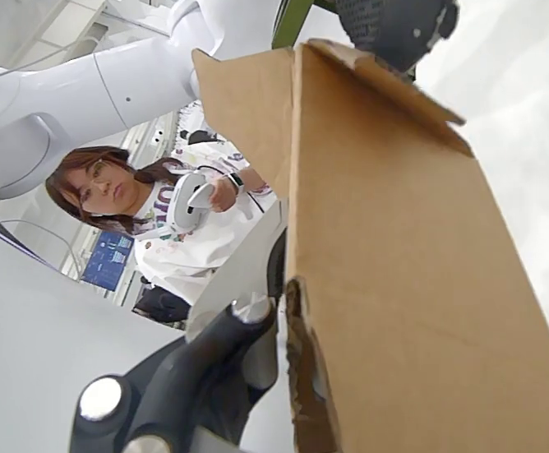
Work out how far pixel <383, 307> is from the camera's viewpoint. No need to be exact. Reply in plain English.
Answer:
Looks like 7 centimetres.
Camera-to-pixel <459, 406> range? No need to be exact. Reply in plain English.
Answer:
It's about 6 centimetres away.
Is the camera more than 1100 centimetres away from pixel <49, 34>?
Answer:
no
Give me the range from the camera to pixel <498, 9>. No need to be exact. Reply in plain English.
Answer:
Somewhere near 36 centimetres.
Give the depth of pixel <22, 392> relative to the camera. No need to be exact. Reply in plain English.
Answer:
34 centimetres from the camera.
Say how far pixel <498, 9> is from pixel <22, 392>. No need to be exact. Reply in plain English.
Answer:
56 centimetres or so.
Depth to pixel <527, 100>, please. No need to be exact. Reply in plain English.
Answer:
Its depth is about 30 centimetres.
